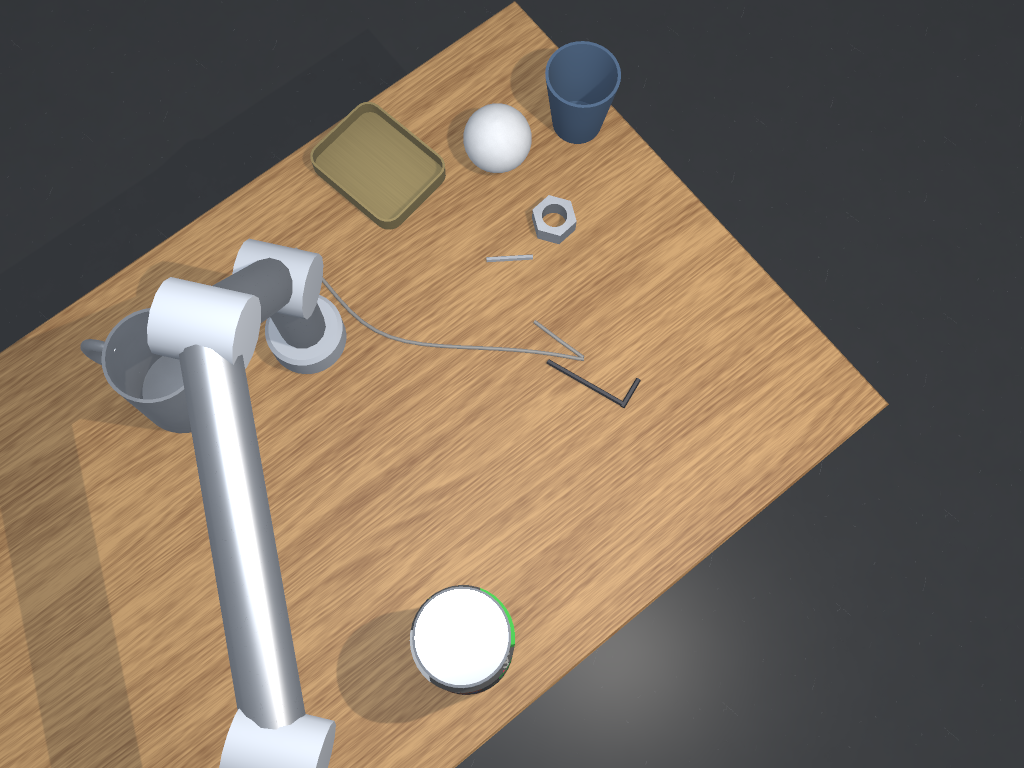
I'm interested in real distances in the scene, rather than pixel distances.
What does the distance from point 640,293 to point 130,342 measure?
0.474m

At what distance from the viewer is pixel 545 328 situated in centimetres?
105.1

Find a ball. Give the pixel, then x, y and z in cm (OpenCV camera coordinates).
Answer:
[497, 138], at (-1.4, -23.2, 104.2)

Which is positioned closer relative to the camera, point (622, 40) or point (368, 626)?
point (368, 626)

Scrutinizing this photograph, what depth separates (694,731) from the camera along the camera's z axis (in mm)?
1622

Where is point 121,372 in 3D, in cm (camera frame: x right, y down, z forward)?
(-34.5, -1.0, 97.3)

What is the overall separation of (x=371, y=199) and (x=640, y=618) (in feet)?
2.814

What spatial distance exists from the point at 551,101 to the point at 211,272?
36.7 cm

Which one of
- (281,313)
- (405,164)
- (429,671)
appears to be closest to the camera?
(429,671)

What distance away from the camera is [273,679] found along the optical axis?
2.292 ft

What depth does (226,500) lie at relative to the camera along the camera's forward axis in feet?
2.346

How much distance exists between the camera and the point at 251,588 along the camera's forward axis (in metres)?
0.706

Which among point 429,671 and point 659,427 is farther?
point 659,427

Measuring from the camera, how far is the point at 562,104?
40.60 inches

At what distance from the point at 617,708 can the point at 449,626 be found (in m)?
0.874

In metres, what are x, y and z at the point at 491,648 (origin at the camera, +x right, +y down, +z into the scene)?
(-0.015, 0.199, 0.829)

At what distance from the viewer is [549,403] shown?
1.034 m

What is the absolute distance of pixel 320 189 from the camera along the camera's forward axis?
1094 mm
